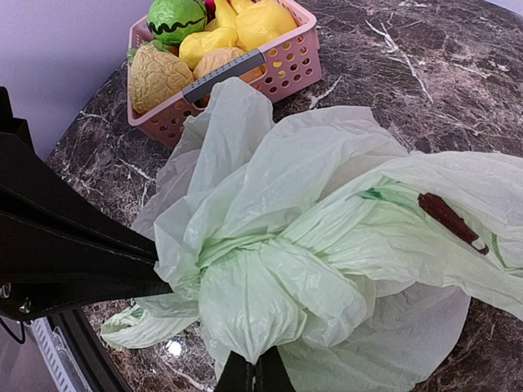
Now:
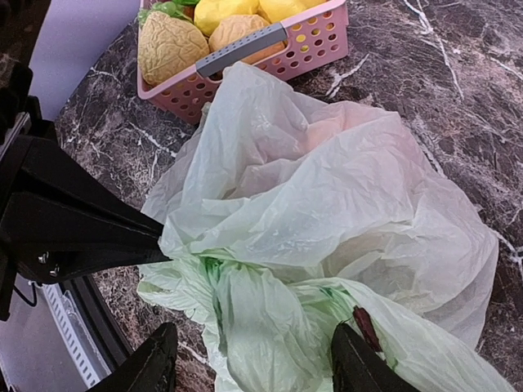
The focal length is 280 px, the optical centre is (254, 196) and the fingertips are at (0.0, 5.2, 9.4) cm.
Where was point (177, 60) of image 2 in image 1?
[165, 89]
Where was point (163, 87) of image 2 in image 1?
[152, 114]
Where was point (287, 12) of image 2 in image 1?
[263, 41]
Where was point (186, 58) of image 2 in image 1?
[173, 87]
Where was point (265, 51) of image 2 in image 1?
[245, 77]
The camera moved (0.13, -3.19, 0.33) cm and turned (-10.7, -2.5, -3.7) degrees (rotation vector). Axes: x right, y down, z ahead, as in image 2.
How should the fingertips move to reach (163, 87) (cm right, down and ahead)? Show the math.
Same point in image 1: (152, 114)
Lens distortion: large, but it has little effect on this depth
With the camera's turn undone = (152, 114) rotated by (10.7, 2.5, 3.7) degrees = (166, 48)
Parallax in y = 48 - 87 = -39 px
Pixels from centre = 48 - 196 = -148 px
Depth = (focal length * move down - pixels from centre * move ahead) / parallax = (280 * (-3.19) - (-148) * 0.33) / (-39) = (-893.2 - (-48.84)) / (-39) = -844.36 / (-39) = 21.7 cm
Right of the camera: about -7.7 cm
Down from the camera: about -9.2 cm
Offset = (right, down, depth) - fingertips = (-7.7, -9.2, 21.7) - (0.0, 5.2, 9.4) = (-7.7, -14.4, 12.3) cm
Would closing now pinch that exact spot? no
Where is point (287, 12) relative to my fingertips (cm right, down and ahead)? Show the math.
Same point in image 1: (263, 41)
Lens distortion: too large to triangulate
Depth: about 21.0 cm
Right of the camera: about 2.9 cm
Down from the camera: about -16.3 cm
Offset = (right, down, depth) - fingertips = (2.9, -16.3, 21.0) - (0.0, 5.2, 9.4) = (2.9, -21.5, 11.6) cm
Would closing now pinch that exact spot? no
